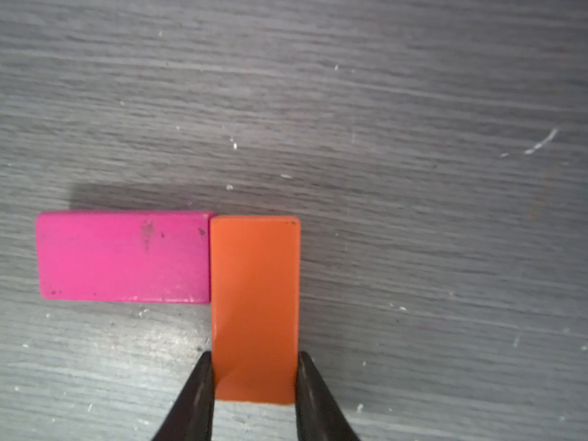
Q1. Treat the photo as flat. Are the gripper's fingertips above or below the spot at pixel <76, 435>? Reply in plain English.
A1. The gripper's fingertips appear above the spot at pixel <76, 435> in the photo.

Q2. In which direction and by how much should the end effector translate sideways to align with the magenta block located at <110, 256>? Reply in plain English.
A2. Measured sideways from the fingers, the position of the magenta block located at <110, 256> is 5.0 cm to the left.

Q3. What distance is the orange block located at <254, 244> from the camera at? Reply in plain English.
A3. In camera coordinates, the orange block located at <254, 244> has a depth of 7.7 cm.

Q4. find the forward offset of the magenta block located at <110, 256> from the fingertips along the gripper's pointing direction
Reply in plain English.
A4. Moving straight along its axis, the tool tip reaches the level of the magenta block located at <110, 256> after 0.6 cm.

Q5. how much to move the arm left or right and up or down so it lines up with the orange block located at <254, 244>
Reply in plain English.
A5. Lining up the fingers on the orange block located at <254, 244> means moving them 0.2 cm to the left and 4.8 cm up.

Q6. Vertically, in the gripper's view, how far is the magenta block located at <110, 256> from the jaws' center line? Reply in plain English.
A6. From the hand camera's perspective, the magenta block located at <110, 256> is offset from the gripper centerline by 4.2 cm up.

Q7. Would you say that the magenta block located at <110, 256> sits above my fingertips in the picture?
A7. Yes.

